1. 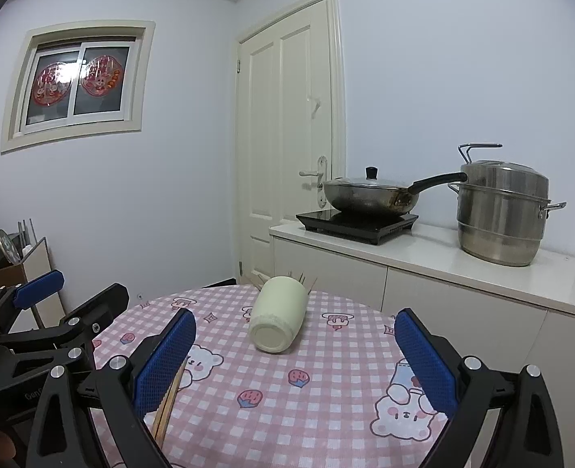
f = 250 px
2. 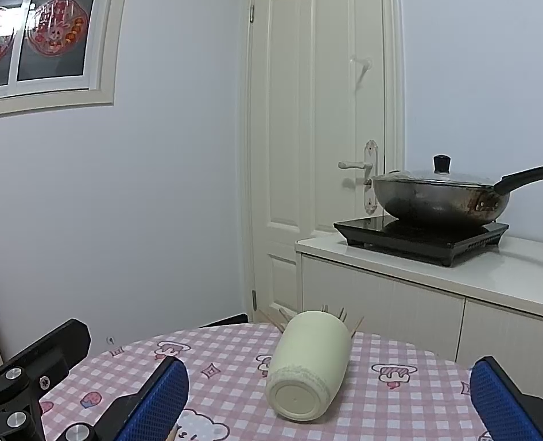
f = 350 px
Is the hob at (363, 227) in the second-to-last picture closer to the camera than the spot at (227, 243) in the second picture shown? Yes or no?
yes
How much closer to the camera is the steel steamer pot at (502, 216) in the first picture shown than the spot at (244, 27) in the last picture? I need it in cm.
127.4 centimeters
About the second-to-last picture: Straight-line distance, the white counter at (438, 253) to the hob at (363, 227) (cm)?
roughly 20.0 centimeters
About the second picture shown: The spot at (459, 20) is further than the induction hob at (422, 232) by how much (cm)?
roughly 18.7 centimeters
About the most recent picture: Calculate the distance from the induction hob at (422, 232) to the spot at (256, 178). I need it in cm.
roughly 116.3 centimeters
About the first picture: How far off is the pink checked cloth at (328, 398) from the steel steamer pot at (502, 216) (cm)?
roughly 52.1 centimeters
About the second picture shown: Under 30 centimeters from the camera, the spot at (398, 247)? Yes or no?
no
